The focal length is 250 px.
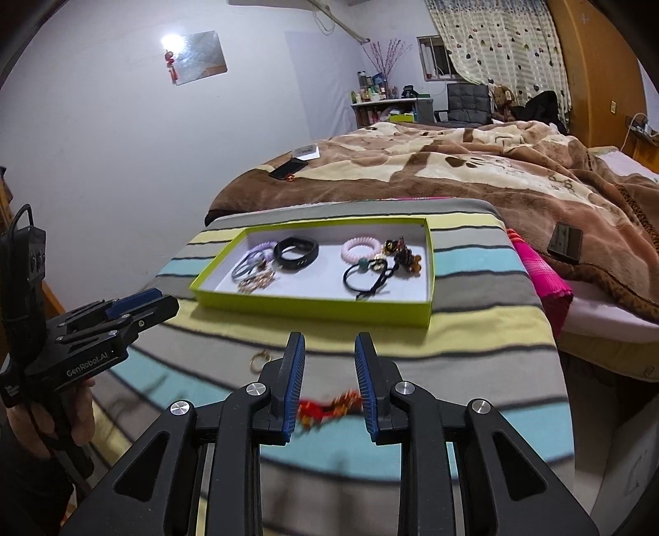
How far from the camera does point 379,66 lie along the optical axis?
6.619 ft

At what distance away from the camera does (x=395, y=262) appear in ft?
0.952

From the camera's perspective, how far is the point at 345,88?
204.9 centimetres

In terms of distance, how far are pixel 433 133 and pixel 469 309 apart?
1268 millimetres

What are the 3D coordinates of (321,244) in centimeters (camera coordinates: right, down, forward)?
(-0.9, -4.6, 35.6)

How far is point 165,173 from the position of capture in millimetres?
1222

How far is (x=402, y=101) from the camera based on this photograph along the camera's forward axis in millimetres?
1924

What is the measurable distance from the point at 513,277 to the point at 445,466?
0.834 ft

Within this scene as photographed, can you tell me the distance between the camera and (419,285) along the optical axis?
254mm

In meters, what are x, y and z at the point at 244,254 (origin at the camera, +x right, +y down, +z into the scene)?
(-0.134, -0.037, 0.390)

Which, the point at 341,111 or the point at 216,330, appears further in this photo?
the point at 341,111

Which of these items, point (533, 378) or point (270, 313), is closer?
point (533, 378)

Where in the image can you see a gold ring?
(260, 359)

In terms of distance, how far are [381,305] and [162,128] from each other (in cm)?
164.6

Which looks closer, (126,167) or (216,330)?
(216,330)

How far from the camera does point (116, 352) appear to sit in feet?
0.360

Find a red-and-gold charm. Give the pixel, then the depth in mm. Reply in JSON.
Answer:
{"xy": [330, 406], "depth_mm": 174}

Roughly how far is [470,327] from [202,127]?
175.4 centimetres

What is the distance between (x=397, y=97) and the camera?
216.0 cm
